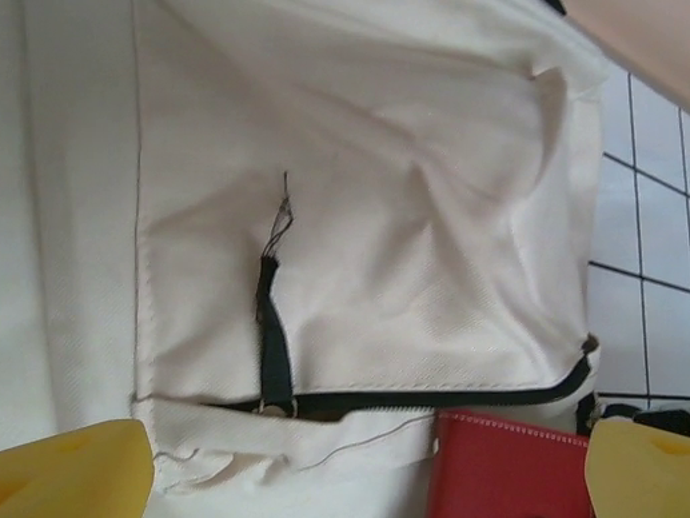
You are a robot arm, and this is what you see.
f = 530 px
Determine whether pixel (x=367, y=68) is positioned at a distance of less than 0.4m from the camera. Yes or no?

yes

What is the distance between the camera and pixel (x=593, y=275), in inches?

about 16.0in

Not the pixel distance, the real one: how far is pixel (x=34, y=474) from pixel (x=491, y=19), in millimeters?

about 255mm

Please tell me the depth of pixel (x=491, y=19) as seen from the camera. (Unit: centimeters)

about 25.0cm

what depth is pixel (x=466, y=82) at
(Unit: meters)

about 0.244m

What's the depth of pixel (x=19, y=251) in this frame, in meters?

about 0.167m

